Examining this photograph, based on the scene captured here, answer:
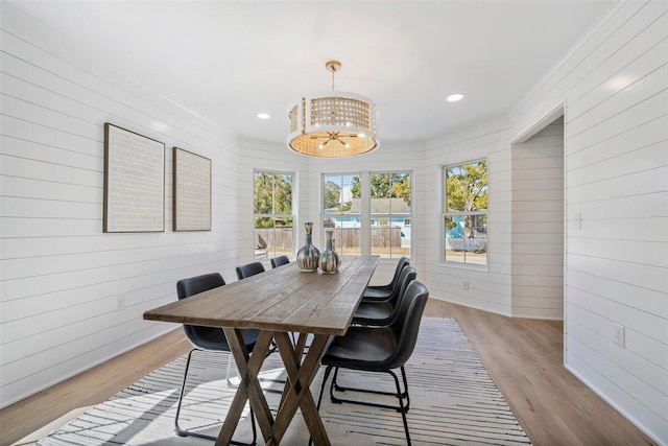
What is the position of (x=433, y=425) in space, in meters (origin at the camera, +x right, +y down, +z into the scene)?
(0.57, 1.15, 1.77)

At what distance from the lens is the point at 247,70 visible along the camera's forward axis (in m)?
2.70

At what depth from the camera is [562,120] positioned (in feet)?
11.6

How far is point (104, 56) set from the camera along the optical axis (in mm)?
2486

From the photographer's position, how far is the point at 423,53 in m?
2.44

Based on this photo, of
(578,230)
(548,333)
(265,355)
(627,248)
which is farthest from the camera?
(548,333)

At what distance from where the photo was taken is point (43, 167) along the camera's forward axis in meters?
2.12

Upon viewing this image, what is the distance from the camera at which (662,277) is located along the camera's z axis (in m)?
1.58

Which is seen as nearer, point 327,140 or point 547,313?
point 327,140

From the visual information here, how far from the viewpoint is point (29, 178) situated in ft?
6.68

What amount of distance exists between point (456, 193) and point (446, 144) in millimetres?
751

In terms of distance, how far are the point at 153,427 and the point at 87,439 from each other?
31 centimetres

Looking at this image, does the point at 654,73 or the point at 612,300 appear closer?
the point at 654,73

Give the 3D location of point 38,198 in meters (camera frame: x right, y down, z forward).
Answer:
(-1.98, -0.16, 2.08)

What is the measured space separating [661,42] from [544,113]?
1288 millimetres

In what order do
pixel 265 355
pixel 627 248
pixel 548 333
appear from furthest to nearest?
pixel 548 333 > pixel 627 248 > pixel 265 355

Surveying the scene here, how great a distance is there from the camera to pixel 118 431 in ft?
5.55

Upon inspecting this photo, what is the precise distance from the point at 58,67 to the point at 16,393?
221 cm

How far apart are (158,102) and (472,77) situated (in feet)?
10.1

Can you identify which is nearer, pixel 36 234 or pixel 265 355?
pixel 265 355

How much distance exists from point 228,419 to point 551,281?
3.75 meters

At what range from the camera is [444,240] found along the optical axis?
4750 millimetres

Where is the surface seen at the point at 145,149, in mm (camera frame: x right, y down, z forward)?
(-1782, -691, 2945)
